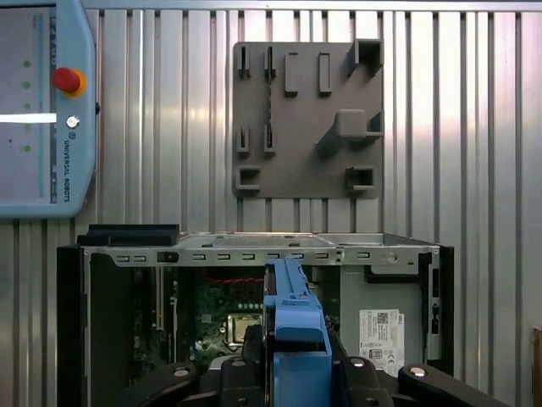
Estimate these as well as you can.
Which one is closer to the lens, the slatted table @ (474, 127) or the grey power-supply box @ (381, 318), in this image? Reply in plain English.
It's the grey power-supply box.
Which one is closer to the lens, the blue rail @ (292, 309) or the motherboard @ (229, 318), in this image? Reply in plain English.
It's the blue rail.
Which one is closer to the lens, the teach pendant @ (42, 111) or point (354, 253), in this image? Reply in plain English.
It's point (354, 253).
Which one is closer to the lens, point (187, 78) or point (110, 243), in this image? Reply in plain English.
It's point (110, 243).
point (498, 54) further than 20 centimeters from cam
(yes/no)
Yes
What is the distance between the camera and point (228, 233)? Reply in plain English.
Its depth is about 45.0 centimeters.
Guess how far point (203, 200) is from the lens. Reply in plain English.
Close to 46.8 centimeters.
